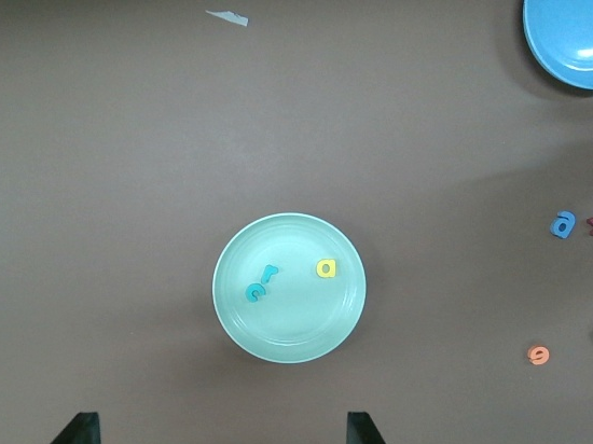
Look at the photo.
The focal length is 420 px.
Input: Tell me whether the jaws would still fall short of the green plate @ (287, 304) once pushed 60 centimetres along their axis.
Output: Nope
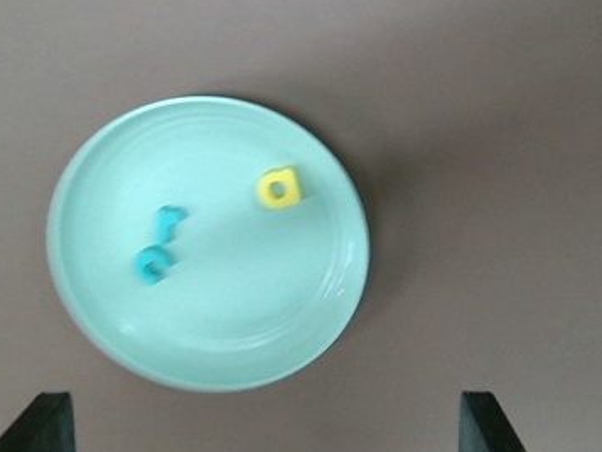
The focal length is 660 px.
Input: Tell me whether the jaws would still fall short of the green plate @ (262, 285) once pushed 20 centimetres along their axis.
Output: Yep
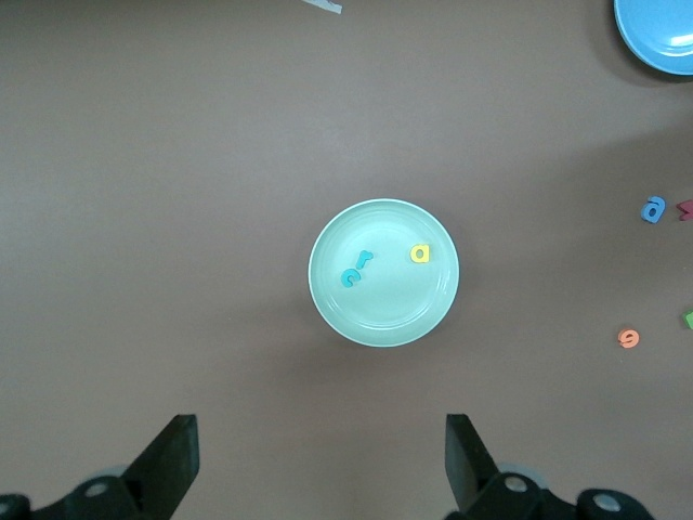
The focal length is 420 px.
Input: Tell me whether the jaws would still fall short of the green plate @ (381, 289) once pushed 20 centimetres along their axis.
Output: Yep
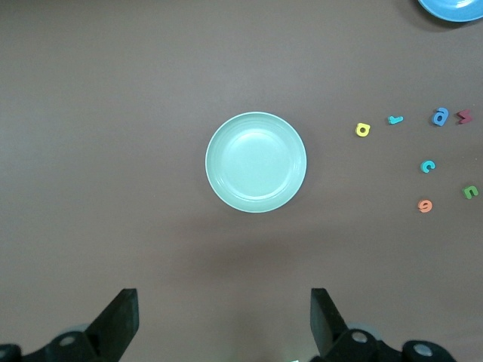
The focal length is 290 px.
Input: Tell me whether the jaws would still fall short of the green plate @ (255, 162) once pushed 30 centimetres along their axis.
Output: Yep
